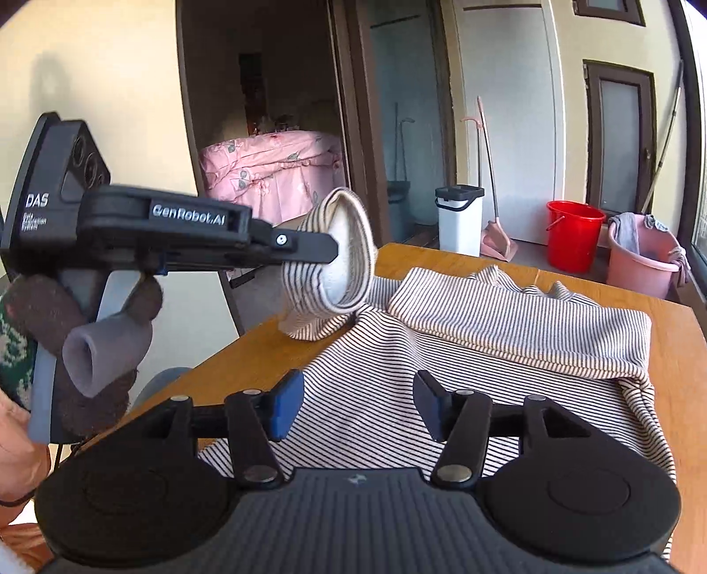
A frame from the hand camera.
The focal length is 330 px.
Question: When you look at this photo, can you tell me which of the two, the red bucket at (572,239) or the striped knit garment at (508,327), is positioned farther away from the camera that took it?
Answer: red bucket

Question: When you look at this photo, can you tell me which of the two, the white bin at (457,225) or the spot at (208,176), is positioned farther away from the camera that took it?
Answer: white bin at (457,225)

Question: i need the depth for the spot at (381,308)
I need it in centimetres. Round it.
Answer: 35

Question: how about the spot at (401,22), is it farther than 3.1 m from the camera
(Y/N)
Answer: N

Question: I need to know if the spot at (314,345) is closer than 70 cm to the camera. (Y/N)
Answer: Y

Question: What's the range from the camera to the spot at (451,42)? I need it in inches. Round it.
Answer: 58

